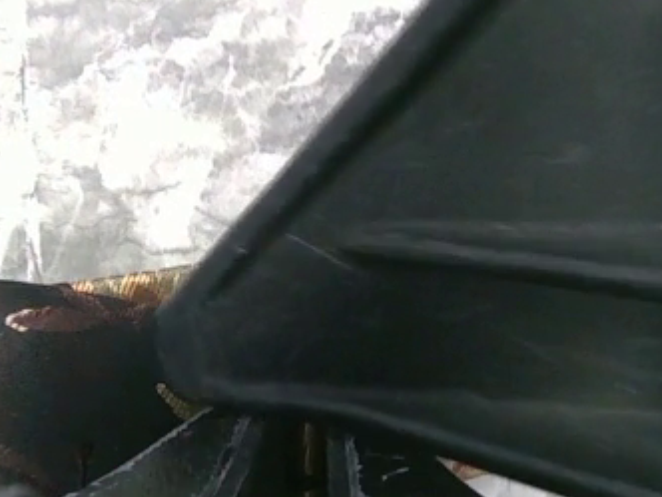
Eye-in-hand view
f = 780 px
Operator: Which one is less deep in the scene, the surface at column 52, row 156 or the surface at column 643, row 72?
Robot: Of the surface at column 643, row 72 and the surface at column 52, row 156, the one nearer the lens is the surface at column 643, row 72.
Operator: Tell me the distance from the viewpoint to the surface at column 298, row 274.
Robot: The estimated depth of the surface at column 298, row 274 from the camera is 9.2 centimetres.
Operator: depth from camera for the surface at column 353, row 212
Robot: The camera depth at the surface at column 353, row 212 is 8.8 centimetres.
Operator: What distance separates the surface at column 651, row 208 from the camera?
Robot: The depth of the surface at column 651, row 208 is 7.5 centimetres.
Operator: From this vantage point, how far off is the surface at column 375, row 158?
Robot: In this image, the depth of the surface at column 375, row 158 is roughly 8.5 centimetres.
